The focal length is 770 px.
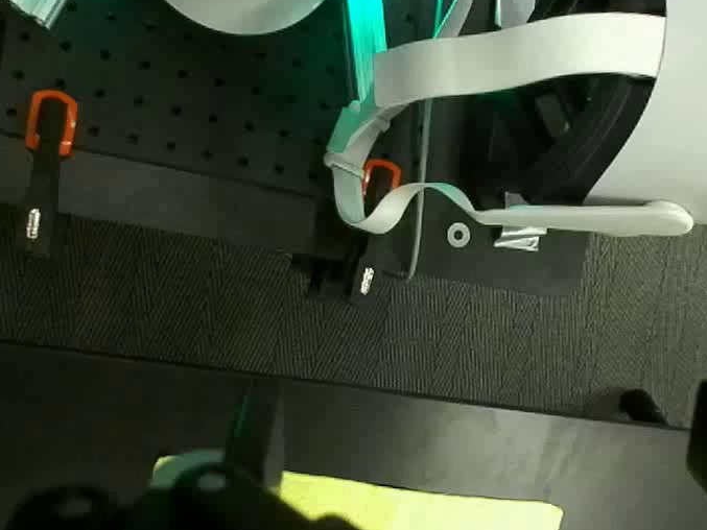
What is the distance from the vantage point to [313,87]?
0.56m

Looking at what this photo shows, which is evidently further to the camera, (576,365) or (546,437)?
(576,365)

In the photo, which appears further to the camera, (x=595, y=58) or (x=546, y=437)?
(x=546, y=437)

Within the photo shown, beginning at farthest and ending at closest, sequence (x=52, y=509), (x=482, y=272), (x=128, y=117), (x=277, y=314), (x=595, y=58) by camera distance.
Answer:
(x=277, y=314) → (x=482, y=272) → (x=128, y=117) → (x=595, y=58) → (x=52, y=509)

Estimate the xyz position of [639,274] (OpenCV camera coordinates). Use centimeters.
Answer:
(55.9, 2.0, 150.3)

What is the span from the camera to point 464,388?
1418 millimetres

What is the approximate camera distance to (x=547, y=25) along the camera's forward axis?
0.38 m

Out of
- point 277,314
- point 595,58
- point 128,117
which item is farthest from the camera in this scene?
point 277,314

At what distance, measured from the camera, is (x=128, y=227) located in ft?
4.03

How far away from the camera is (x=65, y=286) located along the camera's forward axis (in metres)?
1.22

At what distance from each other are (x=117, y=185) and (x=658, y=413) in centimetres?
124.7

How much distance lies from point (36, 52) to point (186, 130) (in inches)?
4.26

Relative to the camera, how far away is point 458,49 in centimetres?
39.2

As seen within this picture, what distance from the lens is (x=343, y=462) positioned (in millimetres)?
631

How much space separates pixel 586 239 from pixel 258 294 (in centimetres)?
75.4

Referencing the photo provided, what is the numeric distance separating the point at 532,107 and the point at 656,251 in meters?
1.09

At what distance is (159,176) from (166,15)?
0.11 m

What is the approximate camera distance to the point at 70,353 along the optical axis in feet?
1.84

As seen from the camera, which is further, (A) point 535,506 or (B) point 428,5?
(A) point 535,506

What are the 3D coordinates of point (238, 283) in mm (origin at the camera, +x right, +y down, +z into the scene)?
(-195, 31, 1295)

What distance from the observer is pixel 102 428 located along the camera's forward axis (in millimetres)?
575

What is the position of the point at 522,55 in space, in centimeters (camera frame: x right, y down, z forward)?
(8.3, -10.3, 38.4)

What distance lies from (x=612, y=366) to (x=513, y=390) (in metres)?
0.21
